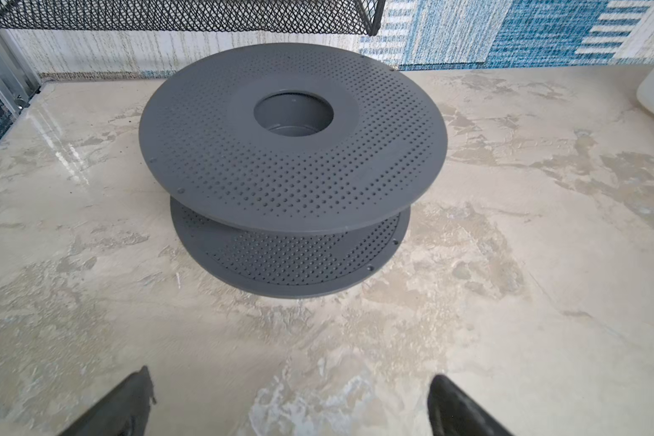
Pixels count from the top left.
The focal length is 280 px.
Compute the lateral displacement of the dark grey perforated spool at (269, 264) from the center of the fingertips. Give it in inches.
Left: 0.4 inches.
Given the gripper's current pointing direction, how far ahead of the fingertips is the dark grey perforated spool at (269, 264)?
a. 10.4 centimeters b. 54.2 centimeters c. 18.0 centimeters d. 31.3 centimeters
a
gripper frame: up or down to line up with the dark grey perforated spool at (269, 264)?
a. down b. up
a
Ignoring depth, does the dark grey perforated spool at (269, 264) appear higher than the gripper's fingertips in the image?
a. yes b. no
a
